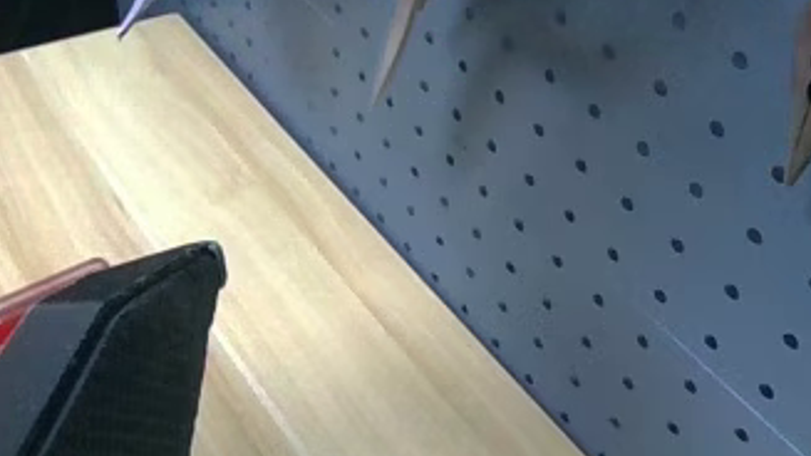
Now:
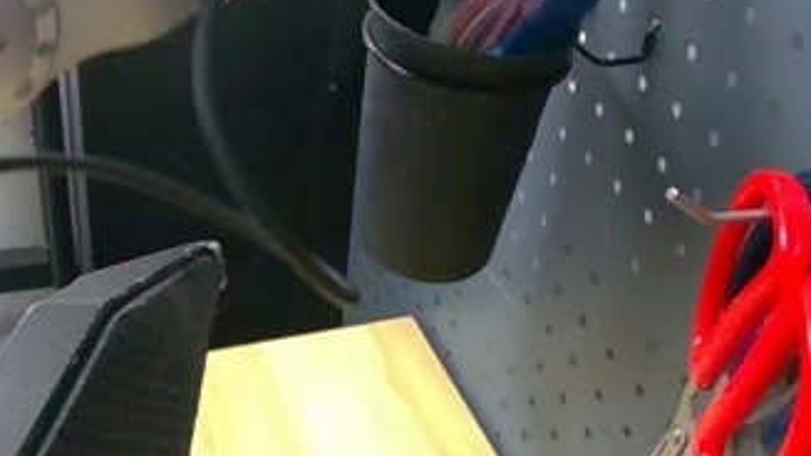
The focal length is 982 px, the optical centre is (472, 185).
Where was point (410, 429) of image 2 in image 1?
[182, 104]
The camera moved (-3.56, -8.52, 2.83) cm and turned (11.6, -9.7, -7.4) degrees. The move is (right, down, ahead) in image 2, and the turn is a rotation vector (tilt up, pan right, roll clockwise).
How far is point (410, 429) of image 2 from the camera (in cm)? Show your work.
Match in image 1: (182, 104)
Lens distortion: small
With the camera's turn undone = (182, 104) rotated by (-11.6, 9.7, 7.4) degrees = (355, 278)
Parallax in y = 278 − 429 = -151 px
Pixels from centre = 278 − 185 = 93 px
Depth = (focal length × move down − pixels from centre × move ahead) ÷ parallax = (982 × (-8.52) − 93 × 2.83) ÷ (-151) = (-8366.64 − 263.19) ÷ (-151) = -8629.83 ÷ (-151) = 57.2 cm
